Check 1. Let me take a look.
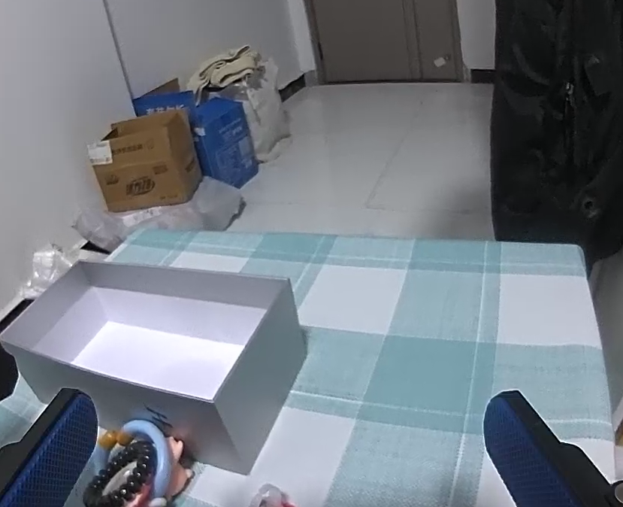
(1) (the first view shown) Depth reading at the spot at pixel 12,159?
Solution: Its depth is about 99.9 cm.
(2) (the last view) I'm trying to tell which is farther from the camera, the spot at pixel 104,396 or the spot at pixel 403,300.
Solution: The more distant is the spot at pixel 403,300.
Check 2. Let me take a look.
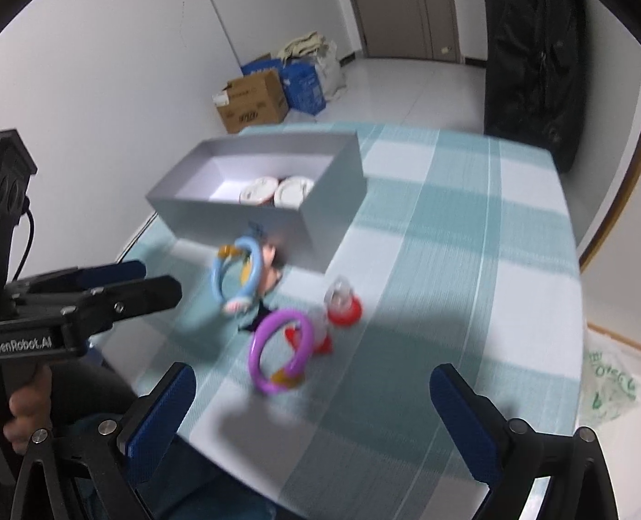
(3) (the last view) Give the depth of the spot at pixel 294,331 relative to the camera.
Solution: Maybe 16.4 cm.
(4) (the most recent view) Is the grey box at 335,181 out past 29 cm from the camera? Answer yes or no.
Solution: no
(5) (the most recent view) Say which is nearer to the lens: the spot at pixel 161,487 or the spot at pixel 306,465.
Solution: The spot at pixel 306,465 is nearer.
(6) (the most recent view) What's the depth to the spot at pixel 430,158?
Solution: Depth: 26.5 cm.
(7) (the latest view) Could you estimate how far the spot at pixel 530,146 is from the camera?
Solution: Approximately 32.0 cm.
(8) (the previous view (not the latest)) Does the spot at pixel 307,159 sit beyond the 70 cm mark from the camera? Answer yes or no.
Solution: yes
